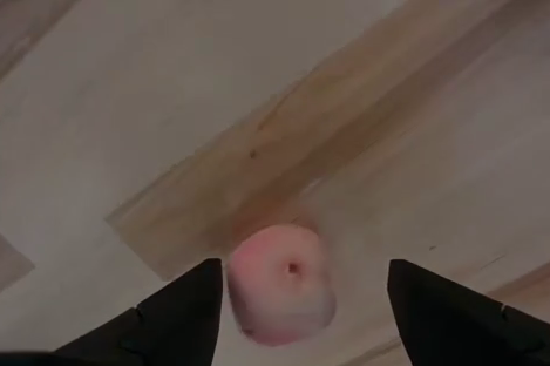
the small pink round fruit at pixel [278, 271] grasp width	26 millimeters
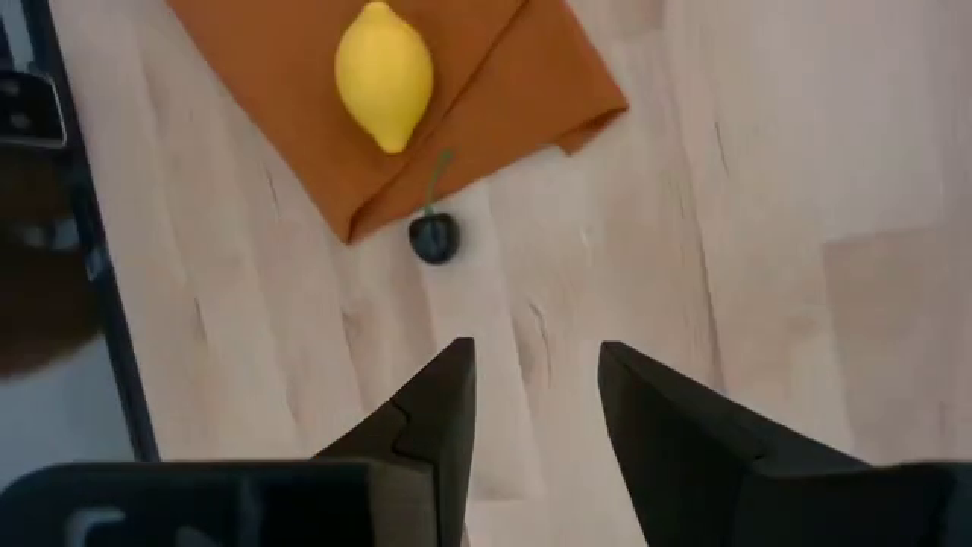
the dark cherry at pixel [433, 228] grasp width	24 millimeters
